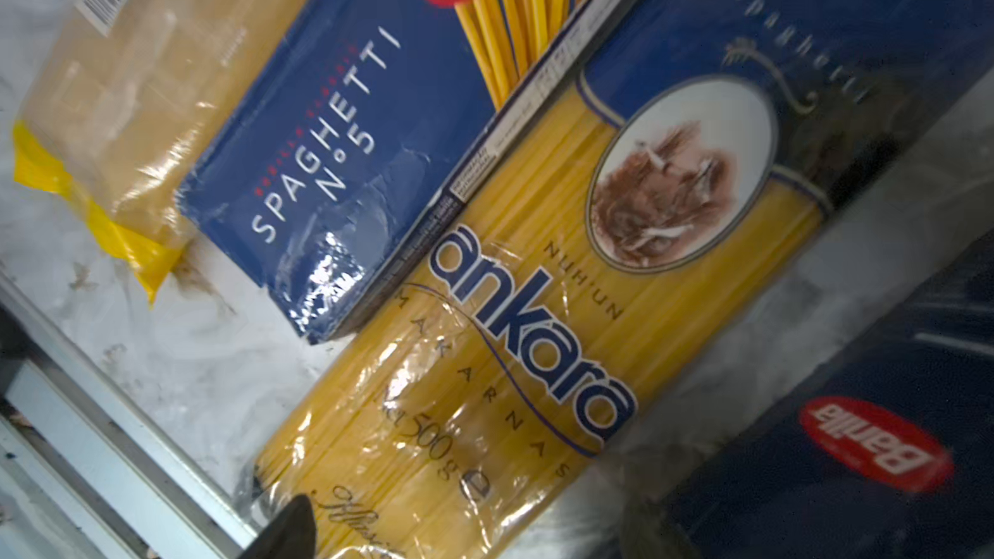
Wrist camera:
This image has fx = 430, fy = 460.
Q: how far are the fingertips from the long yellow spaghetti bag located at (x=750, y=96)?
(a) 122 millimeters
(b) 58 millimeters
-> a
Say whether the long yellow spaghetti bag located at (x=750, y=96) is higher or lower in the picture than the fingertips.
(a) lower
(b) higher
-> b
